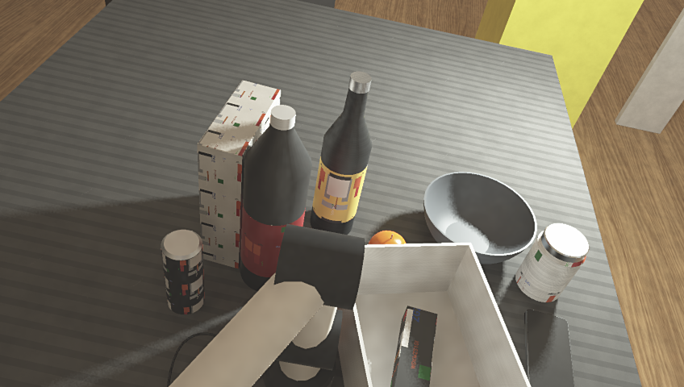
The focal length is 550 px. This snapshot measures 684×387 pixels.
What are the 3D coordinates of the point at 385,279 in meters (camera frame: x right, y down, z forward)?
(0.068, 0.133, 0.843)

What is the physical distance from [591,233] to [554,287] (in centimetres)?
23.8

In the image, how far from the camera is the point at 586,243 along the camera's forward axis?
855mm

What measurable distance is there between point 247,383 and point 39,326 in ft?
1.344

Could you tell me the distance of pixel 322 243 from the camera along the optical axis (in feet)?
1.737

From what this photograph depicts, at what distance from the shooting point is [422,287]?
87.5 cm

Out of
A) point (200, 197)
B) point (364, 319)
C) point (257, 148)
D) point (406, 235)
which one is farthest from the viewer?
point (406, 235)

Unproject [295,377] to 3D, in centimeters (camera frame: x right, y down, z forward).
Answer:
(-6.0, 23.8, 70.5)

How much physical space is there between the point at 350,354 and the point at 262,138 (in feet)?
0.995

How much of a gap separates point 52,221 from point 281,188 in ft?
1.431

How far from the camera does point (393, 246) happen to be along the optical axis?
2.587 feet

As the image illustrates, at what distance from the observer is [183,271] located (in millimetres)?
718

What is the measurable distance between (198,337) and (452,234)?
1.558 ft

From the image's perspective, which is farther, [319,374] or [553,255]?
[553,255]

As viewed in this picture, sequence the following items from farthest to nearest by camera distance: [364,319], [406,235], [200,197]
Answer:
[406,235], [364,319], [200,197]

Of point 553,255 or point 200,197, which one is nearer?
point 200,197

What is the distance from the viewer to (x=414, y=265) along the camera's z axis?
829mm

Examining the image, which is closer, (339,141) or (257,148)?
(257,148)

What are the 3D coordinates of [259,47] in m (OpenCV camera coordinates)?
(-0.206, -0.365, 1.359)

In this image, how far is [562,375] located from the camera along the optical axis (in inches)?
31.77

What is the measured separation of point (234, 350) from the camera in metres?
0.494

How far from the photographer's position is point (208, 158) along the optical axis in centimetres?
71.9

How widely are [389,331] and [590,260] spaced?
43.4 cm
